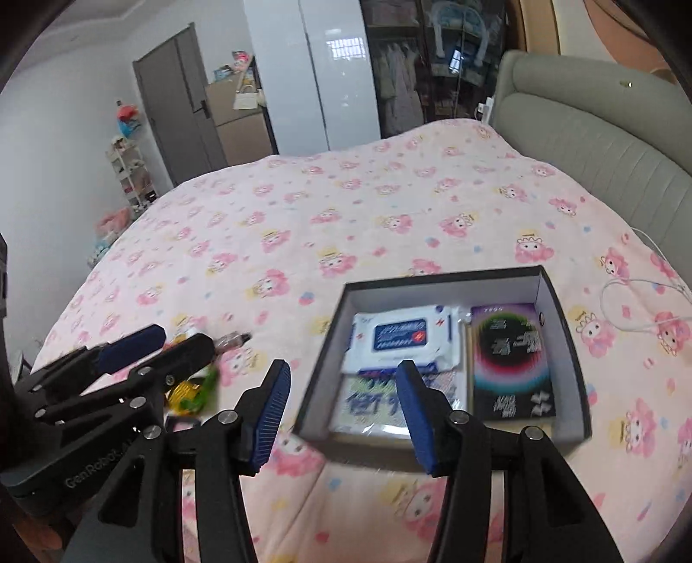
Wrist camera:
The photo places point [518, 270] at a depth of 11.9 inches.
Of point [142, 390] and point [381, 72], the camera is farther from point [381, 72].
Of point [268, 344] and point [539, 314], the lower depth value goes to point [539, 314].
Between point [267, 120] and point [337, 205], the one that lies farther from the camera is point [267, 120].
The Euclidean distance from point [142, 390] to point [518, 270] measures 15.6 inches.
